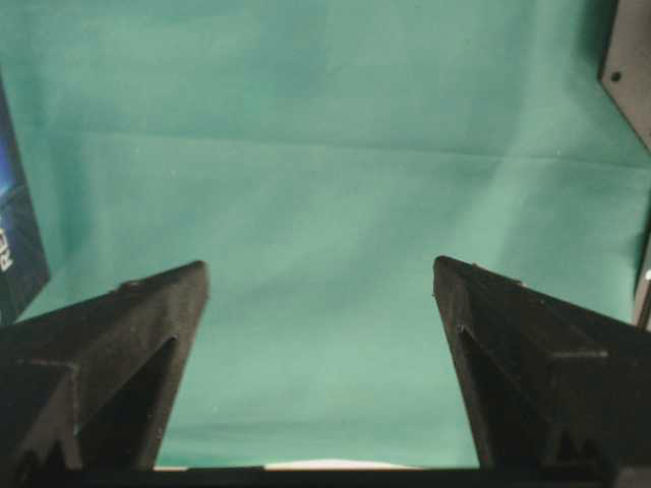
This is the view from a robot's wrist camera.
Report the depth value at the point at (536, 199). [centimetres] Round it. 38
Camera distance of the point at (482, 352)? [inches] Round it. 5
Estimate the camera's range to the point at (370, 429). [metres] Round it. 0.45
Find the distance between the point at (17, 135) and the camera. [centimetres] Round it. 37
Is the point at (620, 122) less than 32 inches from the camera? Yes
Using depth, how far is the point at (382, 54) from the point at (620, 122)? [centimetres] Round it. 14
